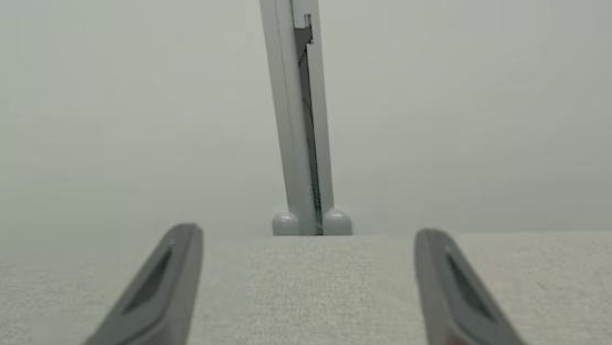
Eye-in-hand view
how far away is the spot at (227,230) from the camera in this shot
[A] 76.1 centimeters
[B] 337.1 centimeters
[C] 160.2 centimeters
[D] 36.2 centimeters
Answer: [A] 76.1 centimeters
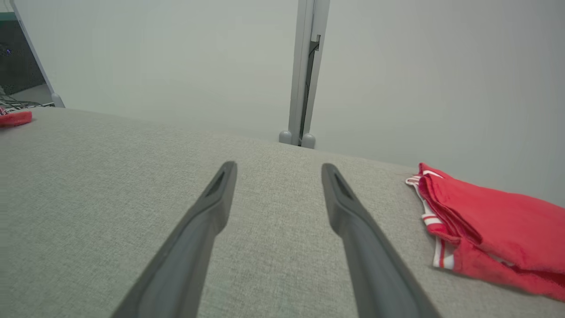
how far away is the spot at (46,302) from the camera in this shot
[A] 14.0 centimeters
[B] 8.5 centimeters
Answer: [A] 14.0 centimeters
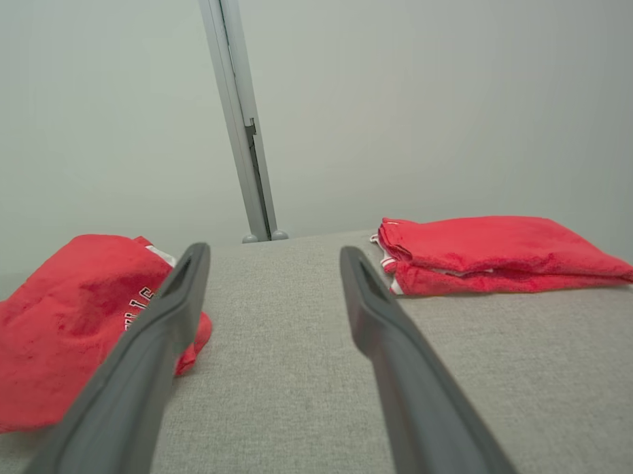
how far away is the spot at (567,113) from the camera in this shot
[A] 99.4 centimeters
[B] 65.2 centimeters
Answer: [B] 65.2 centimeters
